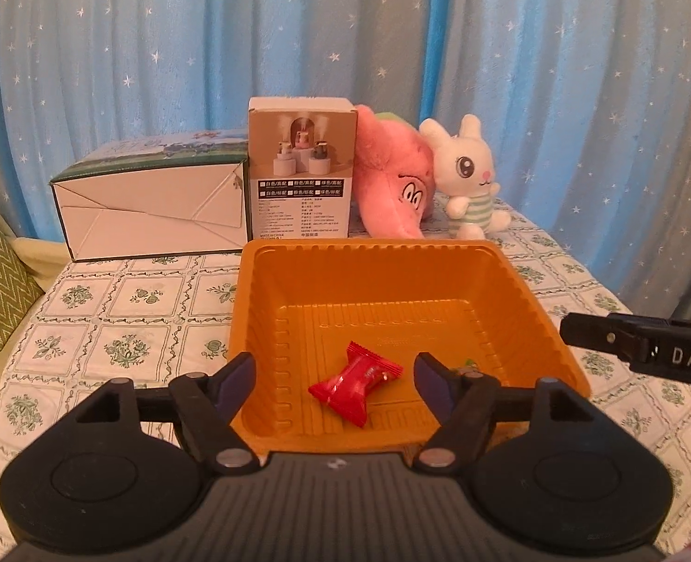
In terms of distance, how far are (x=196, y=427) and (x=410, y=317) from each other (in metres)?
0.311

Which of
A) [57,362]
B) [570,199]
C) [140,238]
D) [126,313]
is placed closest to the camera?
[57,362]

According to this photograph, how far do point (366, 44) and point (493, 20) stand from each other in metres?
0.257

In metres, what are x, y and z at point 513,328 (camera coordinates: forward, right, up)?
(0.313, 0.166, -0.048)

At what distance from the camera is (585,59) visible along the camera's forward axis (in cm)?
52.8

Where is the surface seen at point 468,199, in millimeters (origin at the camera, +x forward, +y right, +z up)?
(467, 176, 116)

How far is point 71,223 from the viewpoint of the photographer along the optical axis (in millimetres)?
355

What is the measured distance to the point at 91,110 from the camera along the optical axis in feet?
2.021

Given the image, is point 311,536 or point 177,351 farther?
point 177,351

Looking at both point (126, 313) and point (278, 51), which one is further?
point (278, 51)

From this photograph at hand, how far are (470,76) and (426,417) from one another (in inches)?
23.67

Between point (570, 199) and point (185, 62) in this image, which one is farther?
point (570, 199)

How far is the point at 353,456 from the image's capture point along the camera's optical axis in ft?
0.201

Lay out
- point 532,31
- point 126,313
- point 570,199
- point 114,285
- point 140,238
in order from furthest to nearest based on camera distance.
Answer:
point 570,199 > point 532,31 > point 140,238 > point 114,285 > point 126,313

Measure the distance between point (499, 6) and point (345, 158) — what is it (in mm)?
468

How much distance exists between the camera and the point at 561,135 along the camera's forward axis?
0.651 meters

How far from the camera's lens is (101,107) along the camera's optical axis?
61.2 cm

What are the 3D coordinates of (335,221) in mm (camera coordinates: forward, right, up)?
(472, -14, 82)

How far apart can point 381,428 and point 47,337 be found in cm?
36.5

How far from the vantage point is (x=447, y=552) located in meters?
0.038

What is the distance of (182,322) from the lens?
33.0 cm

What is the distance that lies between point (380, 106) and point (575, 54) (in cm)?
50.3

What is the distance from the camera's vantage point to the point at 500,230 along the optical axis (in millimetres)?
512
